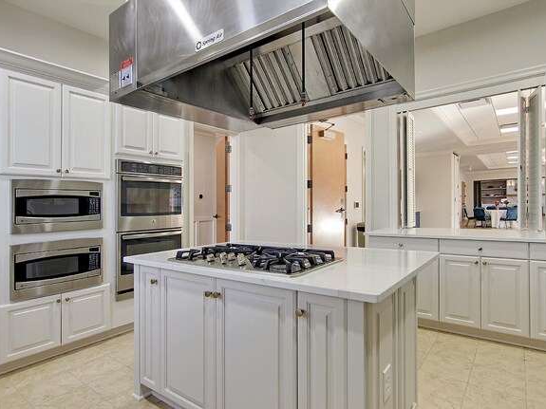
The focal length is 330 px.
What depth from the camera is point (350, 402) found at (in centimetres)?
119

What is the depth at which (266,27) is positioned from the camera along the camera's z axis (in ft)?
3.51

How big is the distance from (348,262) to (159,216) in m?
2.14

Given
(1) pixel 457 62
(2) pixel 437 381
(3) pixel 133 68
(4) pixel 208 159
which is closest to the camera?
(3) pixel 133 68

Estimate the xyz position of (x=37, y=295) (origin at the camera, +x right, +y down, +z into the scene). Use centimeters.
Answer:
(-175, 68, 244)

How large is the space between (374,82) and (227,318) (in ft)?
4.33

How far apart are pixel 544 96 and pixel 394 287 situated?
2.82 meters

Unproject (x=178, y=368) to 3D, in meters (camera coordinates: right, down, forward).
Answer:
(-0.50, 0.86, 1.74)

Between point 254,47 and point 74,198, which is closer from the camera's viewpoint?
point 254,47

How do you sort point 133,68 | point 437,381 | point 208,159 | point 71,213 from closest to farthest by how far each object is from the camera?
1. point 133,68
2. point 437,381
3. point 71,213
4. point 208,159

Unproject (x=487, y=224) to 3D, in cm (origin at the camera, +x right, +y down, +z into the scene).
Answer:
(735, 68, 1137)

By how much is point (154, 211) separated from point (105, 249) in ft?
1.79

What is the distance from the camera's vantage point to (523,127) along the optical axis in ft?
9.96

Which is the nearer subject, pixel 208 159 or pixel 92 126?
pixel 92 126

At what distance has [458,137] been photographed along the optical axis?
709cm

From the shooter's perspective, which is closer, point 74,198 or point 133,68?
point 133,68

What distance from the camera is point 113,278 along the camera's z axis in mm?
2918

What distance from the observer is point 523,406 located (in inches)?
74.9

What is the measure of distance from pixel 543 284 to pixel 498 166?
12.5m

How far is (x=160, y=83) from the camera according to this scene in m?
1.58

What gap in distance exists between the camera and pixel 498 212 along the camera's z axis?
1016 cm

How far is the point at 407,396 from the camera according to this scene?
5.40 ft

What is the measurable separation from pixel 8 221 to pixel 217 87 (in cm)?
179
